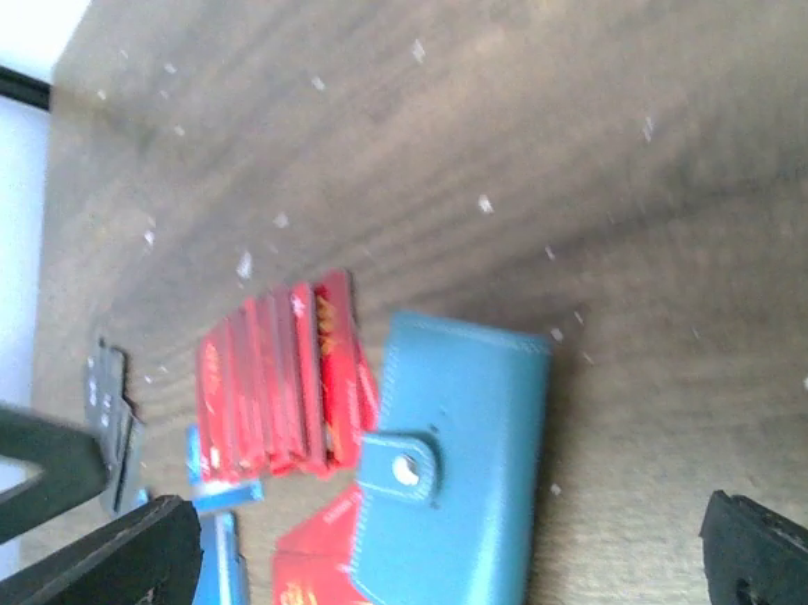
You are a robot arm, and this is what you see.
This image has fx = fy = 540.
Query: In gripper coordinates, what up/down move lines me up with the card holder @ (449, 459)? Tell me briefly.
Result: You'd move 3.9 centimetres down.
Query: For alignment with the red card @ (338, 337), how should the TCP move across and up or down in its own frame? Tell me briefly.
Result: It's 5.1 centimetres to the left and 3.6 centimetres down.
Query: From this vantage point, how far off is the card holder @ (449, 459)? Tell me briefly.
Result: About 17.4 centimetres from the camera.
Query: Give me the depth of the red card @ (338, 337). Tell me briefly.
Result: I'd say 25.0 centimetres.
